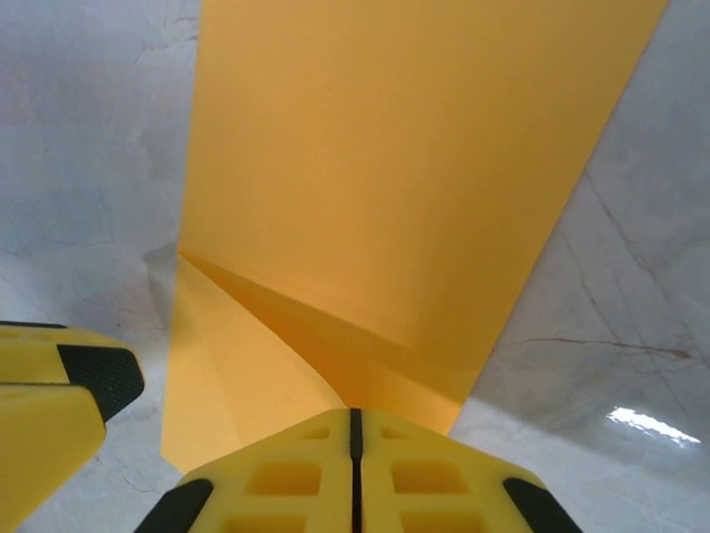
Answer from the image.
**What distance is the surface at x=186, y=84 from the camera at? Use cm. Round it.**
12 centimeters

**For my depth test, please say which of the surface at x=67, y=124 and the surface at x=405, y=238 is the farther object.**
the surface at x=67, y=124

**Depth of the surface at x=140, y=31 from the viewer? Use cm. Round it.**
12 centimeters

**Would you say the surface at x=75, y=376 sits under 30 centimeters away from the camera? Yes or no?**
yes

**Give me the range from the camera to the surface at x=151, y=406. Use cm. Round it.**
17 centimeters

